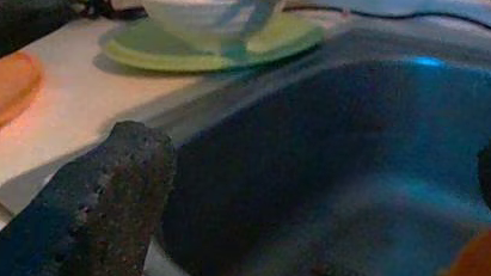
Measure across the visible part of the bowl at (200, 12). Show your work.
Actual size: about 12.7 cm
Edges: (153, 18), (281, 3)
Apparent size = sqrt((281 - 153)^2 + (18 - 3)^2) = 129 px
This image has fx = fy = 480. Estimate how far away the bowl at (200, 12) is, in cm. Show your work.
Distance = focal length * actual size / apparent size = 480 * 12.7 / 129 = 47.3 cm
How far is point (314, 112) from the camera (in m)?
0.475
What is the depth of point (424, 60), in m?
0.492
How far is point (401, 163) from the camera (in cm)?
52.8
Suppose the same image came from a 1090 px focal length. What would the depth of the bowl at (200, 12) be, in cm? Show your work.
Distance = focal length * actual size / apparent size = 1090 * 12.7 / 129 = 107.3 cm
